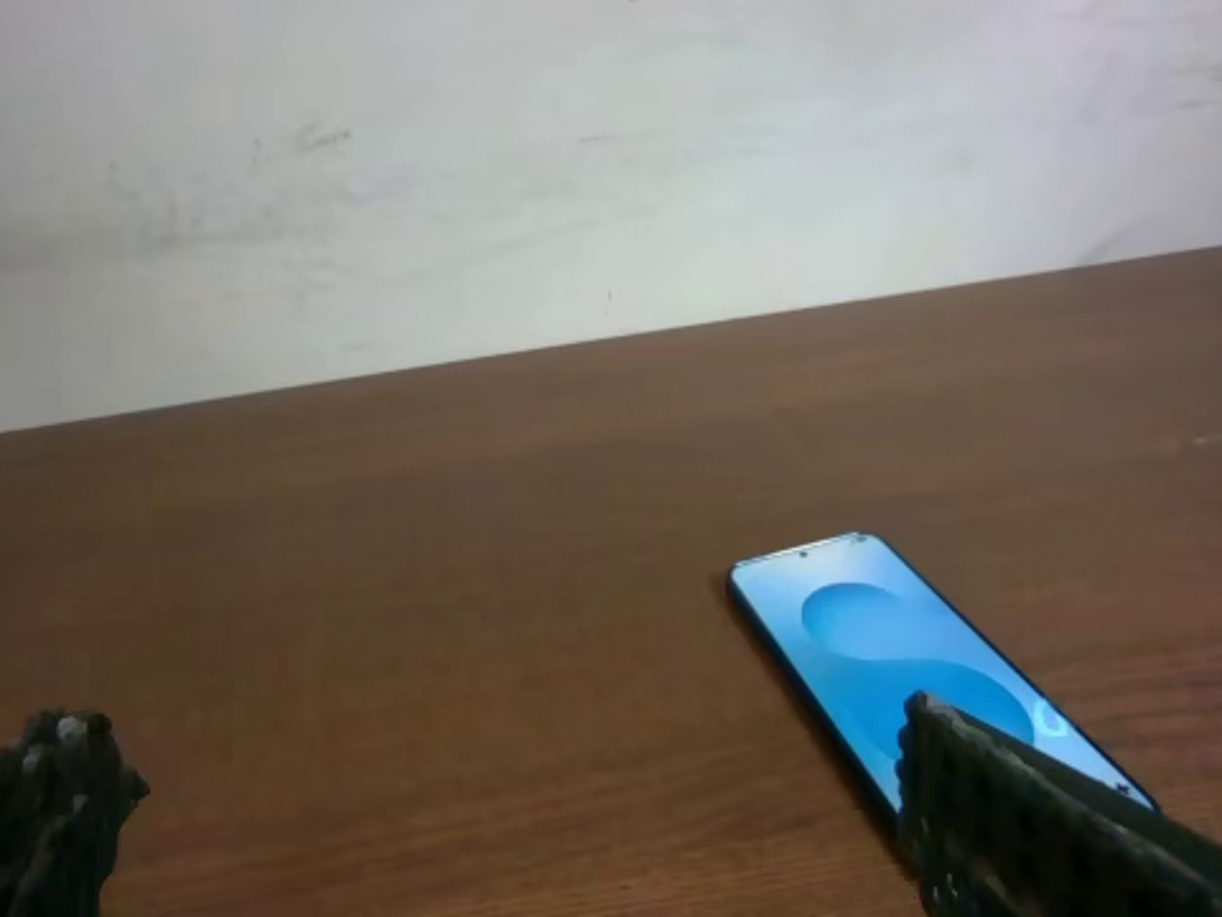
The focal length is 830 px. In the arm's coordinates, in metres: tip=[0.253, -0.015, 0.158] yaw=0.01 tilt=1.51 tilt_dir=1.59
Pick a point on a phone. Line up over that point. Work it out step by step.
Phone: at (869, 638)
Where the gripper would land: below the image
Error right in the image: about 0.123 m
Error up in the image: about 0.185 m
Image right, in the arm's axes = (cos(yaw), sin(yaw)) = (cos(0.01), sin(0.01)) = (1.000, 0.010)
Image up, in the arm's axes = (-sin(yaw), cos(yaw)) = (-0.010, 1.000)
Move = error right * image right + error up * image up = 0.123 * (1.000, 0.010) + 0.185 * (-0.010, 1.000) = (0.121, 0.186) m
Goal = tip + move = (0.253, -0.015) + (0.121, 0.186) = (0.374, 0.171) m
Length of the move = sqrt(0.121^2 + 0.186^2) = 0.222 m
Lined up already (within 0.02 m)? 0.222 >= 0.02, so no
